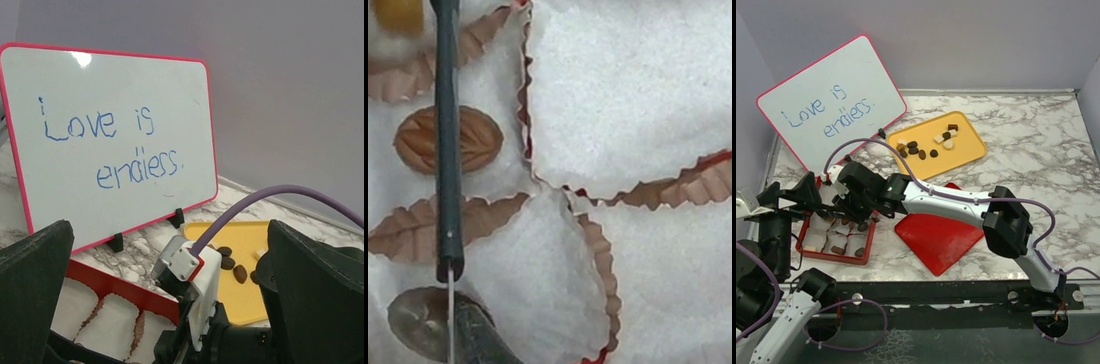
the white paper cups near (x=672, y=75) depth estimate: 22.2 cm
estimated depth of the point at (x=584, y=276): 22.3 cm
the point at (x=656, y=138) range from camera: 22.3 cm
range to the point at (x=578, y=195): 22.4 cm
